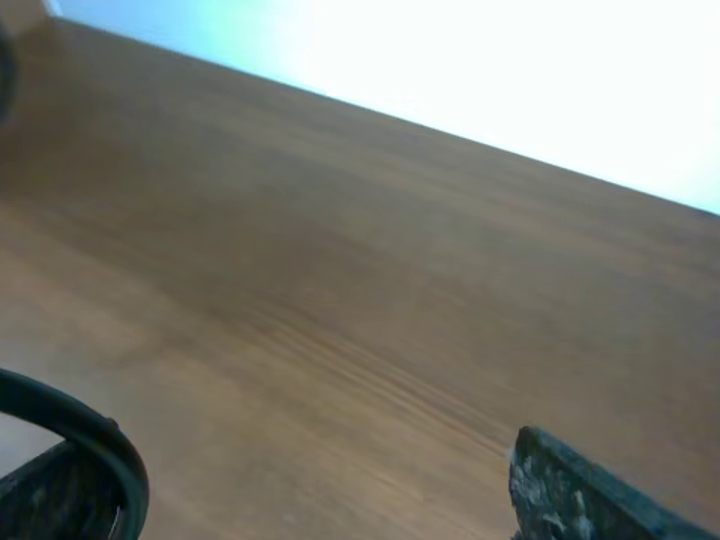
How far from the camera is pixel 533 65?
61.3 centimetres

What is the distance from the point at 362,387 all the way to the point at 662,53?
48.0cm

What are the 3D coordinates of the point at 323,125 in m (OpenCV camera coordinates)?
(-0.056, -0.217, 0.729)

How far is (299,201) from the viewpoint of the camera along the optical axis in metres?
0.625

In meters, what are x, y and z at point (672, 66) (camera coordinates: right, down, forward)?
(0.338, -0.221, 0.551)

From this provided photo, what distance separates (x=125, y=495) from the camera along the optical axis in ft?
0.288

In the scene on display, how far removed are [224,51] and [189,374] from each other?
1.925 feet

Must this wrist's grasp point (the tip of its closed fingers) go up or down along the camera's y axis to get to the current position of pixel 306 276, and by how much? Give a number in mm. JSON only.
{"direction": "up", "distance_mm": 27}

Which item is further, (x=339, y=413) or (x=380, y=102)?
(x=380, y=102)

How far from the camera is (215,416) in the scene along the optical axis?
1.461 feet

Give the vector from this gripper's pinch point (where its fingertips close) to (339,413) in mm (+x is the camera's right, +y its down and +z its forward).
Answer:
(-12, 99, 360)

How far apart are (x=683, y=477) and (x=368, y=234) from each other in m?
0.381

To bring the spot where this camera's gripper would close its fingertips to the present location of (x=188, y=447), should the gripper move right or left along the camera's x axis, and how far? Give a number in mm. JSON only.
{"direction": "left", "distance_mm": 147}

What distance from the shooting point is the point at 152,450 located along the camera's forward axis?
42.3 centimetres

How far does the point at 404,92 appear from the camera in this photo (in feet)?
2.352

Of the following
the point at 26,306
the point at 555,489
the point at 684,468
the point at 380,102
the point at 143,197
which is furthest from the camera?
the point at 380,102

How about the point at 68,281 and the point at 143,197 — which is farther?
the point at 143,197

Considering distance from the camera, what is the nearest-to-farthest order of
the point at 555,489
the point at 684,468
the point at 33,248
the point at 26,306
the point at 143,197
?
the point at 555,489
the point at 684,468
the point at 26,306
the point at 33,248
the point at 143,197

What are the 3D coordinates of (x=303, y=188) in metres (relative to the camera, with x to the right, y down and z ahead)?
(-0.076, -0.108, 0.642)

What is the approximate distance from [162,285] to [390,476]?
1.037 feet

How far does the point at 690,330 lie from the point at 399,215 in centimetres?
33.4

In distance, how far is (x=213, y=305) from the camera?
0.521 meters

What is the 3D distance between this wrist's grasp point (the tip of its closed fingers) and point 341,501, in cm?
35.1

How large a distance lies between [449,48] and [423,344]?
1.289ft

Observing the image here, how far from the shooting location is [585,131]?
0.642 meters

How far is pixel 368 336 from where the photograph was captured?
506 millimetres

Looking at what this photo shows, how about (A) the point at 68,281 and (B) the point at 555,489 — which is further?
(A) the point at 68,281
